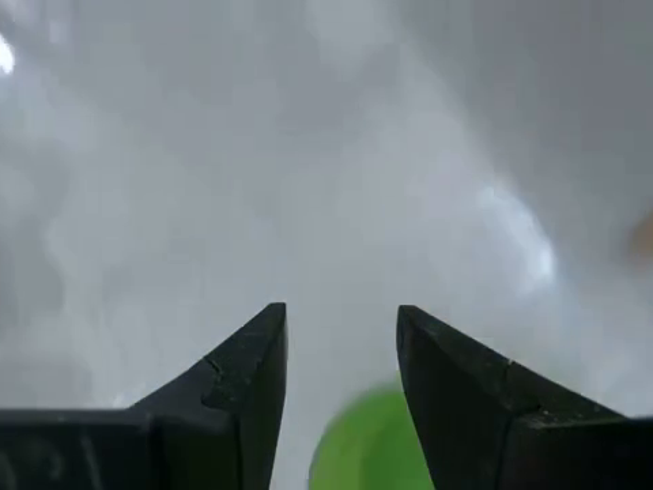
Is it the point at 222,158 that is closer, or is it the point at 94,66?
the point at 222,158

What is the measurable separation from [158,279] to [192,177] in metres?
0.09

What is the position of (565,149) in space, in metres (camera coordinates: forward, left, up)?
(0.261, -0.137, 0.055)

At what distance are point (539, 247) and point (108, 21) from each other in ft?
1.49

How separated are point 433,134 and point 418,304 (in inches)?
4.36

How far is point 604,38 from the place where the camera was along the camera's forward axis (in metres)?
0.27

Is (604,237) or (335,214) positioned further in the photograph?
(335,214)

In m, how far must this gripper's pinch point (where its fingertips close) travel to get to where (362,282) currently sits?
0.17

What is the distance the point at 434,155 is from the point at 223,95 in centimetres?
18.3

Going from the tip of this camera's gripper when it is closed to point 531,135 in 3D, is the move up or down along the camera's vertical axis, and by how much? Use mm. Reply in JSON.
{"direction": "up", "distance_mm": 85}

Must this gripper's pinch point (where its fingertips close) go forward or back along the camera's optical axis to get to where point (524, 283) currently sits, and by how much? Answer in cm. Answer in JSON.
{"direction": "forward", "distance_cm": 14.3}

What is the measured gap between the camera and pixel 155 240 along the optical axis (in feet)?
1.15

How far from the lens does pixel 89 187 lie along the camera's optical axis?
15.51 inches

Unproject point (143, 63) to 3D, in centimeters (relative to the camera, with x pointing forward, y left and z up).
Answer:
(40.8, 17.4, 17.2)

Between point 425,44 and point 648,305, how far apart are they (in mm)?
209

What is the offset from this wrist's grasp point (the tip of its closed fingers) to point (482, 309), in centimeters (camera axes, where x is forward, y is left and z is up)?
(14.7, -8.4, -1.8)

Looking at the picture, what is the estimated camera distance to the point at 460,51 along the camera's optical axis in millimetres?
298

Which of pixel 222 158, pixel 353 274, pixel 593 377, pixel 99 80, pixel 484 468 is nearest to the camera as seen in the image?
pixel 484 468

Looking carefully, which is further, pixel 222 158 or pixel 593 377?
pixel 222 158

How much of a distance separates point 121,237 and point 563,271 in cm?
32.5

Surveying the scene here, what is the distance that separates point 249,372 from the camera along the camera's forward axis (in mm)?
69

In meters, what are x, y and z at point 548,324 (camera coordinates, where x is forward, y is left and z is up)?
(0.244, -0.120, -0.043)

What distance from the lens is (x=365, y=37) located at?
1.072 feet

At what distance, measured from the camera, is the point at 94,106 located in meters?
0.42

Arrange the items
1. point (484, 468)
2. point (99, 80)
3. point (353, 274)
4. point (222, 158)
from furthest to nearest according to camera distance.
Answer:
1. point (99, 80)
2. point (222, 158)
3. point (353, 274)
4. point (484, 468)

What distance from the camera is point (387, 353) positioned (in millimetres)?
268

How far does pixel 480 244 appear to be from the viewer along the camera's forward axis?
265mm
